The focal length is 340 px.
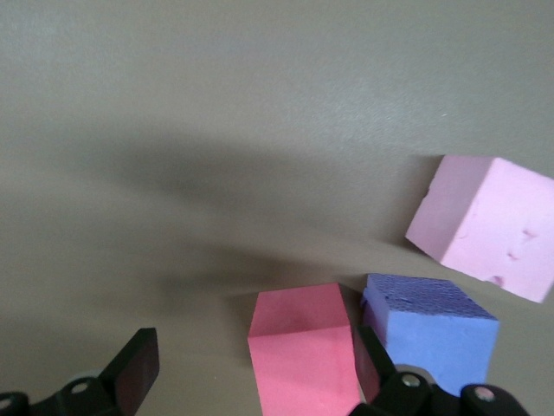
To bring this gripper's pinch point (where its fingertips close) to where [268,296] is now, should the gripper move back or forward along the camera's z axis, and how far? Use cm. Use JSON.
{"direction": "forward", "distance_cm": 7.3}

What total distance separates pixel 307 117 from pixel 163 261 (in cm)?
14.4

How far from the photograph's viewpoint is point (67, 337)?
0.26 metres

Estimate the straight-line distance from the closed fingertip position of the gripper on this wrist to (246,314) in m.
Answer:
0.09

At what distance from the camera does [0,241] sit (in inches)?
9.66

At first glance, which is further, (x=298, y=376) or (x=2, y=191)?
(x=2, y=191)

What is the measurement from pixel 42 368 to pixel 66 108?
20.4 cm

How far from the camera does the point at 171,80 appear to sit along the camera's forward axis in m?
0.22

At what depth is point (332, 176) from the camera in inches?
8.92

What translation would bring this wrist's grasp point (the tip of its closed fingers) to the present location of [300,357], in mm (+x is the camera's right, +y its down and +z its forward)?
(23, 24, 26)

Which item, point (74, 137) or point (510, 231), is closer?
point (510, 231)

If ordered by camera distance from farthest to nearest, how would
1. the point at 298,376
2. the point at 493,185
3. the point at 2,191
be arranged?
the point at 2,191 > the point at 298,376 > the point at 493,185

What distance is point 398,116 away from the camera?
0.713 feet

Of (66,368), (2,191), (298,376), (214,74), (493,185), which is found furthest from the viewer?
(66,368)

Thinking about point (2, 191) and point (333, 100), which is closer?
point (333, 100)

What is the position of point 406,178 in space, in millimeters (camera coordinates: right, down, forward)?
(86, -20, 225)

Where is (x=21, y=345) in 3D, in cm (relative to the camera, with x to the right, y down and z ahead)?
(-20.3, 10.7, 26.2)

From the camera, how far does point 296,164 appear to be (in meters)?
0.23

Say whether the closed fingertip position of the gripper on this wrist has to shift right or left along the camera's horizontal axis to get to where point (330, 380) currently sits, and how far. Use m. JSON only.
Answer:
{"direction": "right", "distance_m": 0.040}

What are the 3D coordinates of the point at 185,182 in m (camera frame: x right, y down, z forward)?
(-0.065, -0.019, 0.231)

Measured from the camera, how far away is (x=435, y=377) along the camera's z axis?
18.9 centimetres

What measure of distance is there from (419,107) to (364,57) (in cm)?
4.7

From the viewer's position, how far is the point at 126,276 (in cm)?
24.7

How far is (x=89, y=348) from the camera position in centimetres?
26.0

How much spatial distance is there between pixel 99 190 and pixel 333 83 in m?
0.18

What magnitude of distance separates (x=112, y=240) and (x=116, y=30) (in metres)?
0.14

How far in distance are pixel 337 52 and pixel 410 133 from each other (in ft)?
0.23
